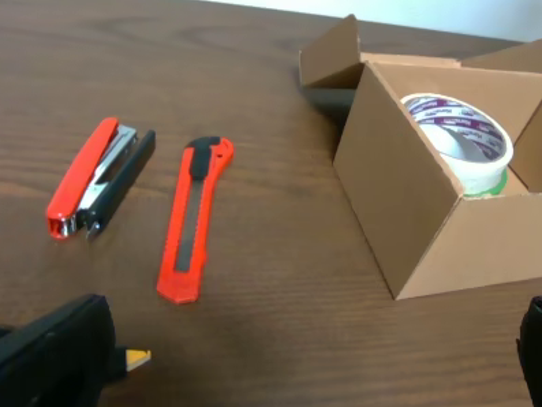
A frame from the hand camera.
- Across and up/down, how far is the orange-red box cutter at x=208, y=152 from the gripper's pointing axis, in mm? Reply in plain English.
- To line the gripper up with the orange-red box cutter at x=208, y=152 in its own frame, it should move 81 mm to the left and 69 mm down.
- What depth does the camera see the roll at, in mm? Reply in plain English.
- The scene depth at the roll is 321 mm.
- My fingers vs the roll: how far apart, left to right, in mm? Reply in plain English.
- The side-to-side move that centers the gripper on the roll is 112 mm to the right.
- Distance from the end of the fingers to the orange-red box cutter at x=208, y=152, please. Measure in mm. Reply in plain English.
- The distance from the fingertips to the orange-red box cutter at x=208, y=152 is 262 mm.
